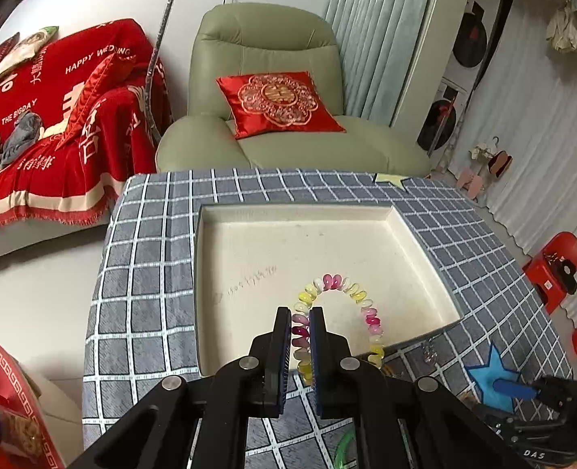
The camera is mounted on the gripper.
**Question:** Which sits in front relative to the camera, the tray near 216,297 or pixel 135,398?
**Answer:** Pixel 135,398.

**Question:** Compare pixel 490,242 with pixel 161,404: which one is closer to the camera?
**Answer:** Pixel 161,404.

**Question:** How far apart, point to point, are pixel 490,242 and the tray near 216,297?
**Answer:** 54.7 centimetres.

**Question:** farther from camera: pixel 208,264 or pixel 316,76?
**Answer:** Pixel 316,76.

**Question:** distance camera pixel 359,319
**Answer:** 25.2 centimetres.

